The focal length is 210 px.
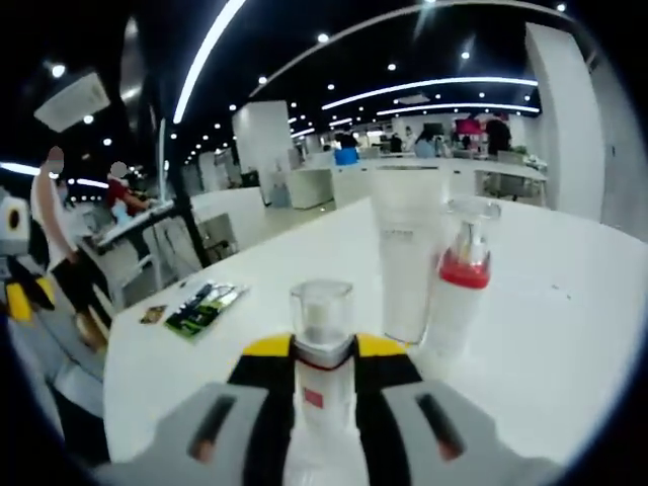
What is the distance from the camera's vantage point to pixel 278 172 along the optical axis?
402.0cm

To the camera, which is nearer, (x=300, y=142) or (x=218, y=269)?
(x=218, y=269)

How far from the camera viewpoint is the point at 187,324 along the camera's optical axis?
0.916 ft

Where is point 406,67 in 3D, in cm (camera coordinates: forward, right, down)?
(292.5, 160.5, -345.5)

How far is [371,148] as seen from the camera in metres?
4.12

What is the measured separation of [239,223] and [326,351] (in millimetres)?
1974

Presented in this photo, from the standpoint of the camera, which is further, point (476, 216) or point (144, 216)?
point (144, 216)

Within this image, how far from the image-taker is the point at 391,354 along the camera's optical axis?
0.269 feet

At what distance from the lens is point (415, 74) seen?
319.4 centimetres

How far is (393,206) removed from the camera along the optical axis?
5.52 inches

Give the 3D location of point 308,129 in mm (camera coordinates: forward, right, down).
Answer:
(4931, -450, -2888)

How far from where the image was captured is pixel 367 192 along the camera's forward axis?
8.583ft

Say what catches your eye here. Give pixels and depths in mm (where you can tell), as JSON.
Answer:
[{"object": "white round table", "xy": [567, 304]}, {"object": "red collar", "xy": [465, 275], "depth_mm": 109}, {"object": "red label", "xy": [314, 398], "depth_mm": 94}, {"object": "frosted cap", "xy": [405, 253], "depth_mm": 143}]

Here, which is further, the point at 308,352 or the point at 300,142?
the point at 300,142

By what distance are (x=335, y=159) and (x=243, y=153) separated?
2517 millimetres

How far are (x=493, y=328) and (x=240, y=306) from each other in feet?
1.23

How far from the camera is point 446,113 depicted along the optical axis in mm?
4308

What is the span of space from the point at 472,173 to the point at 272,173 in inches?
149.18
